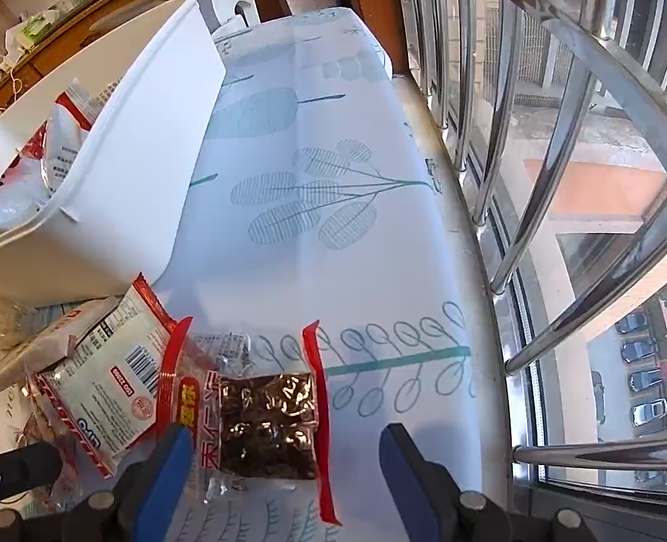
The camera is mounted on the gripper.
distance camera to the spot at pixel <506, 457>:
39 cm.
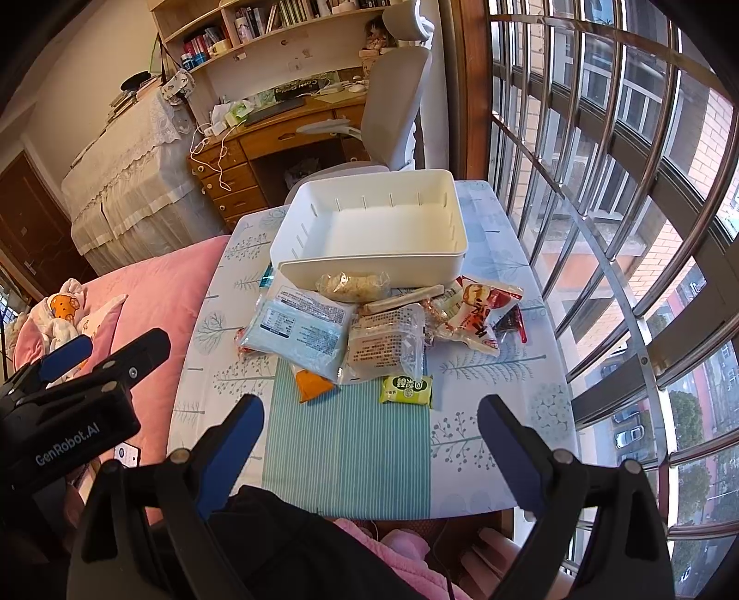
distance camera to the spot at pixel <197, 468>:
7 cm.
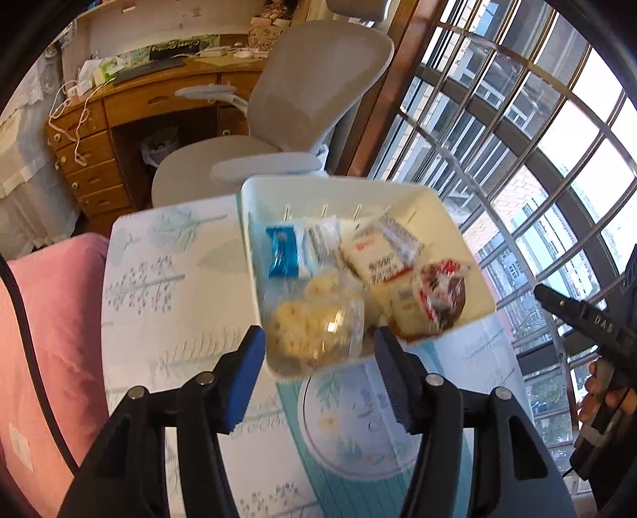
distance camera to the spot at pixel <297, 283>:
30 cm.
